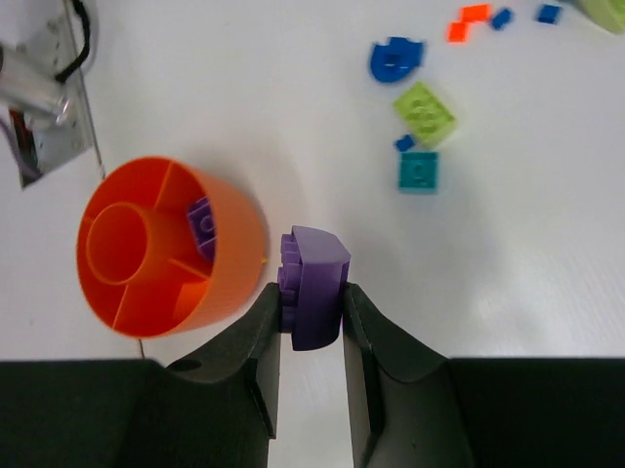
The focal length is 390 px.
### Give your best guess for how wide the purple brick is.
2.3 centimetres

### Range to the purple brick?
12.9 centimetres

